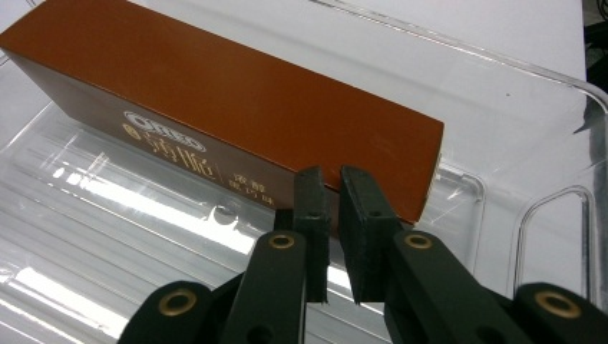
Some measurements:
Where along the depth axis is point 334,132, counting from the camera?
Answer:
4.4 inches
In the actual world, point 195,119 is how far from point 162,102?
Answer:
0.6 inches
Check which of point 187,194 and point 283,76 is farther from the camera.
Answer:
point 187,194
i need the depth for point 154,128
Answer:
5.6 inches
